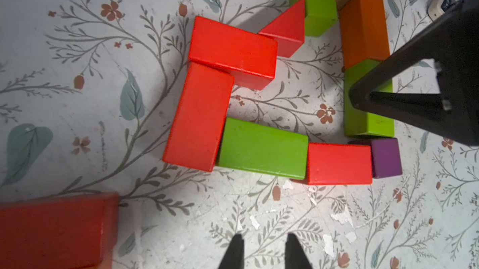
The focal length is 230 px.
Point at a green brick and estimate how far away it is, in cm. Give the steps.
Position in the image: (259, 148)
Opposite edges: (221, 141), (306, 159)
Span in pixels = √((306 - 221)² + (159 - 141)²) = 87 px
True span ≈ 6.0 cm
Depth = focal length · true span / span in pixels = 230 · 6.0 / 87 = 15.9 cm
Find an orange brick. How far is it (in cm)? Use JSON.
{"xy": [362, 17], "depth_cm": 20.1}
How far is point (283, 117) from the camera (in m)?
0.190
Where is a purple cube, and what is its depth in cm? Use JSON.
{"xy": [384, 147], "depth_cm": 18.6}
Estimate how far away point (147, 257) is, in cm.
14.1
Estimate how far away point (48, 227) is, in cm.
10.5
